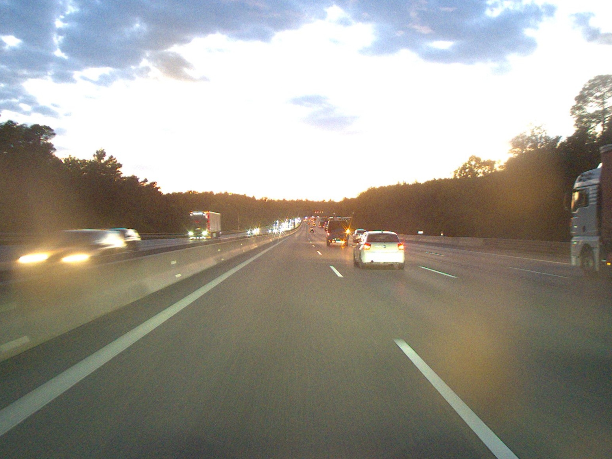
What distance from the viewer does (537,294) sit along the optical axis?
14947 millimetres

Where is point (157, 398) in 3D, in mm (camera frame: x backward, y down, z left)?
(-5696, 1444, 1330)

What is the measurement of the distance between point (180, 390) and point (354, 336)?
362 centimetres

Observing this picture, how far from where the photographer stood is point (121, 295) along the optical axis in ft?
40.1

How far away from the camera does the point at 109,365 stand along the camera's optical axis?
7.07 m

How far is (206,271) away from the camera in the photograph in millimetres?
22148

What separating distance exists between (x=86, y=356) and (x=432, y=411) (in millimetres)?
4264

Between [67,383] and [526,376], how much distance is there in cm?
468

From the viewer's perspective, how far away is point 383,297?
1444 centimetres

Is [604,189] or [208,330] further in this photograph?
[604,189]

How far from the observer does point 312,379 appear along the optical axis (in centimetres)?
642

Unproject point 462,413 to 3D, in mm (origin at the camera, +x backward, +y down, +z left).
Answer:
(-5337, 1472, -1314)

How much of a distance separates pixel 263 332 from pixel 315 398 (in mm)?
3788

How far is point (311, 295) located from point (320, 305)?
1.91 metres

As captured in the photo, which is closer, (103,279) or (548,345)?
(548,345)

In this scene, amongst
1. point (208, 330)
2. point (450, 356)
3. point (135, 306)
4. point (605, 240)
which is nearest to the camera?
point (450, 356)

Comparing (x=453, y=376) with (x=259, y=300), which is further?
(x=259, y=300)

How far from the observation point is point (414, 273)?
22.1 m

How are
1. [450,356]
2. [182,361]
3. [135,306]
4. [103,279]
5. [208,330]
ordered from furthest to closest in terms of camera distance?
[135,306], [103,279], [208,330], [450,356], [182,361]

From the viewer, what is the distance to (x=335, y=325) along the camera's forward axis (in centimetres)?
1005

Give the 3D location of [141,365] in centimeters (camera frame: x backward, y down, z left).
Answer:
(-713, 146, 184)

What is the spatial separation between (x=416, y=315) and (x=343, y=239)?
152 ft

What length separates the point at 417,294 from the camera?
14937 millimetres
